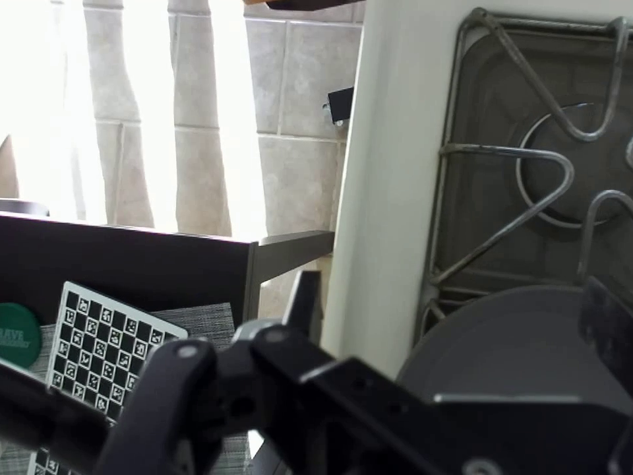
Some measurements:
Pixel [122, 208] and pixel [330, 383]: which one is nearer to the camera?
pixel [330, 383]
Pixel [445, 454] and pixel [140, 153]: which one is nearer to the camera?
pixel [445, 454]
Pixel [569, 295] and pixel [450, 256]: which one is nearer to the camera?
pixel [569, 295]
